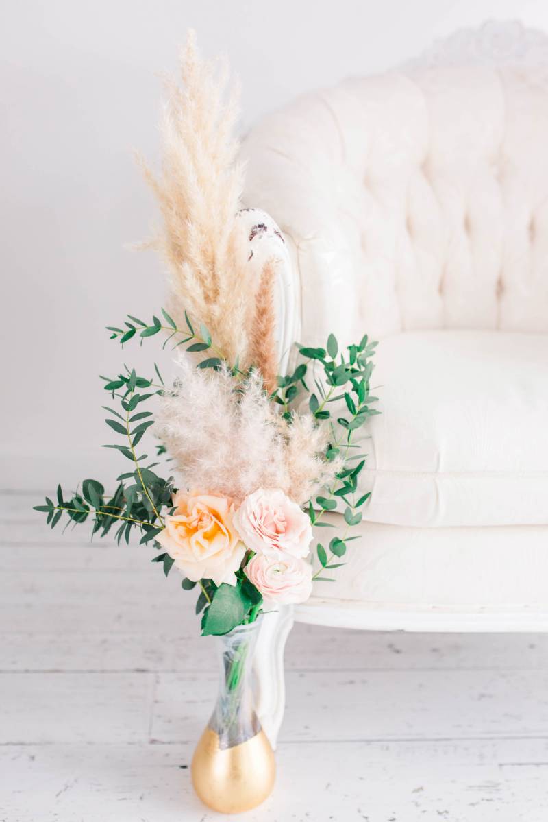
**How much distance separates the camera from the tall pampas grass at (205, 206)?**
approximately 1.29 metres

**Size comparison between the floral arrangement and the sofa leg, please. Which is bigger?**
the floral arrangement

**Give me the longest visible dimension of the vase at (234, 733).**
approximately 0.24 metres

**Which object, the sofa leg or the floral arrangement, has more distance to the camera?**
the sofa leg

